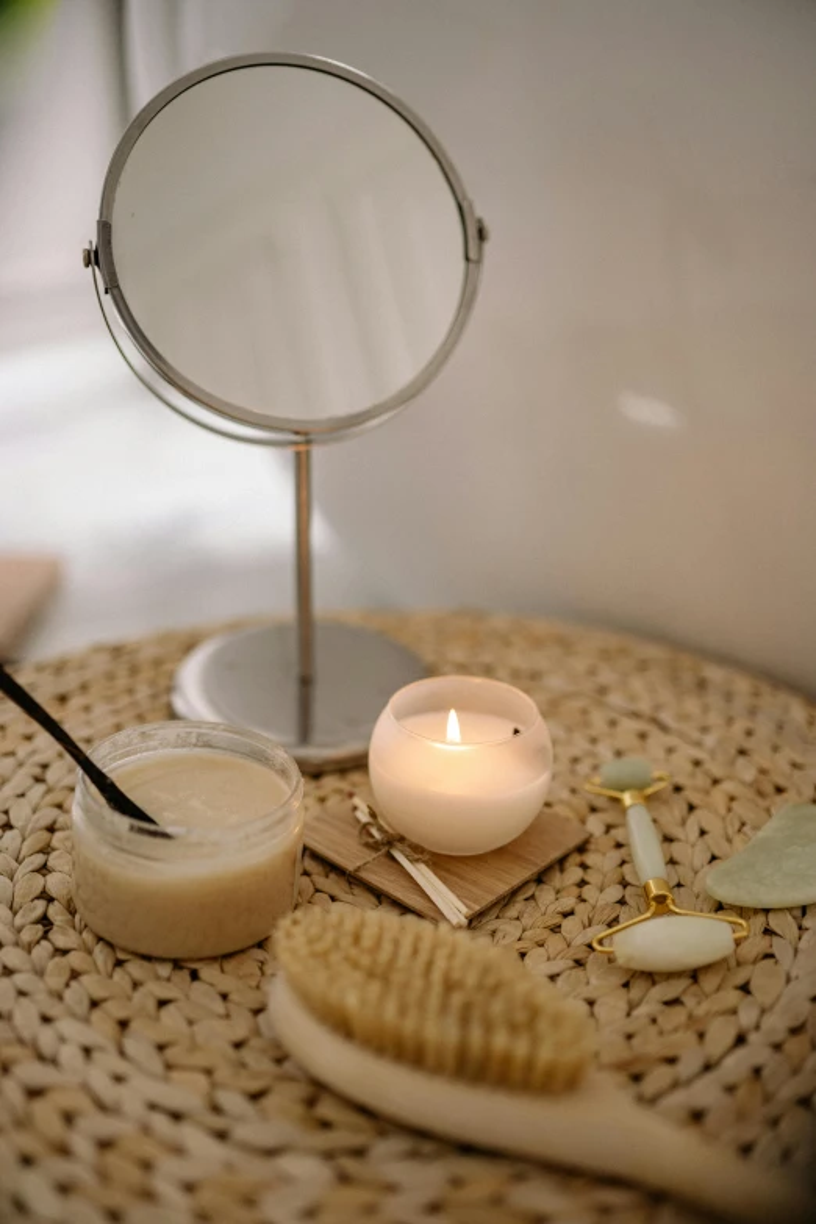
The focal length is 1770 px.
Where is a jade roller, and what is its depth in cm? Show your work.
Pixel: (662, 915)
Opposite edges: (618, 758), (682, 969)
Apparent size = sqrt((682 - 618)**2 + (969 - 758)**2) = 220 px
Physical size ~ 8.3 cm
Distance = focal length * physical size / apparent size = 1770 * 8.3 / 220 = 66.8 cm
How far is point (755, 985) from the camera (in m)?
0.657
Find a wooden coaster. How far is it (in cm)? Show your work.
Pixel: (449, 869)
Opposite edges: (308, 848), (574, 848)
Apparent size = 574 - 308 = 266 px
Physical size ~ 10.8 cm
Distance = focal length * physical size / apparent size = 1770 * 10.8 / 266 = 71.9 cm
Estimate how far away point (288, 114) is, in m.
0.784
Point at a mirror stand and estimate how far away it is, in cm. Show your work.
Pixel: (258, 321)
Opposite edges: (277, 58), (308, 771)
Apparent size = sqrt((308 - 277)**2 + (771 - 58)**2) = 714 px
Physical size ~ 32.8 cm
Distance = focal length * physical size / apparent size = 1770 * 32.8 / 714 = 81.3 cm
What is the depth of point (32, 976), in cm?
64.7
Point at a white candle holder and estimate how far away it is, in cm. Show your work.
Pixel: (461, 771)
Opposite edges: (371, 776), (551, 751)
Apparent size = sqrt((551 - 371)**2 + (776 - 751)**2) = 182 px
Physical size ~ 7.2 cm
Distance = focal length * physical size / apparent size = 1770 * 7.2 / 182 = 70.0 cm
